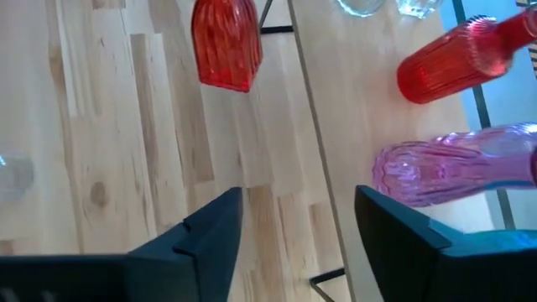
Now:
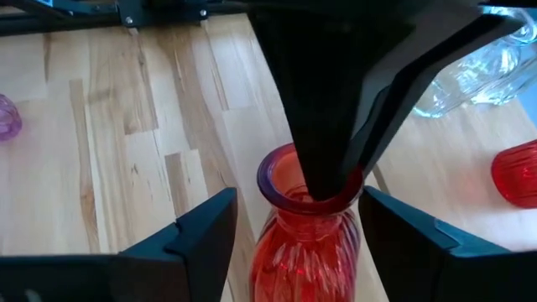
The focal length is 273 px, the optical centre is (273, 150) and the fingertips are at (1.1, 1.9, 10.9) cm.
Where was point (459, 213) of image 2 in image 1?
[361, 102]
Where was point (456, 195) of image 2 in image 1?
[362, 88]
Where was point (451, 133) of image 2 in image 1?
[373, 36]
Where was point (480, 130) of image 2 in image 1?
[399, 39]
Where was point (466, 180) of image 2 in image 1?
[375, 78]
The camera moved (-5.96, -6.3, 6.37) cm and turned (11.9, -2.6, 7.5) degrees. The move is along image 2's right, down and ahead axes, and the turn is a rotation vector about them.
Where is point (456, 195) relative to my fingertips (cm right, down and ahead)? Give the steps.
Same point in image 1: (362, 88)
Lens distortion: small
Without the rotation = (362, 88) rotated by (-11.9, 2.6, -7.5) degrees = (368, 133)
Parallax in x = 368 - 456 = -88 px
Pixels from centre = 368 - 273 = 95 px
Depth = (focal length × move right - pixels from centre × move ahead) / parallax = (273 × (-5.96) - 95 × 6.37) / (-88) = (-1627.08 - 605.15) / (-88) = -2232.23 / (-88) = 25.4 cm
Right of the camera = (x - centre x) × depth / focal length = (456 - 273) × 25.4 / 273 = 17.0 cm
Down from the camera = (y - centre y) × depth / focal length = (195 - 150) × 25.4 / 273 = 4.2 cm
Offset = (right, down, depth) - fingertips = (17.0, 4.2, 25.4) - (1.1, 1.9, 10.9) = (15.9, 2.3, 14.5) cm
Between the fingers? no
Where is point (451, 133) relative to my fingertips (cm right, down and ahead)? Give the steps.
Same point in image 1: (373, 36)
Lens distortion: small
Without the rotation = (373, 36) rotated by (-11.9, 2.6, -7.5) degrees = (369, 85)
Parallax in x = 369 - 451 = -82 px
Pixels from centre = 369 - 273 = 96 px
Depth = (focal length × move right - pixels from centre × move ahead) / parallax = (273 × (-5.96) - 96 × 6.37) / (-82) = (-1627.08 - 611.52) / (-82) = -2238.6 / (-82) = 27.3 cm
Right of the camera ≈ 18.0 cm
Down from the camera ≈ -1.7 cm
Offset = (right, down, depth) - fingertips = (18.0, -1.7, 27.3) - (1.1, 1.9, 10.9) = (16.9, -3.6, 16.4) cm
Between the fingers? no
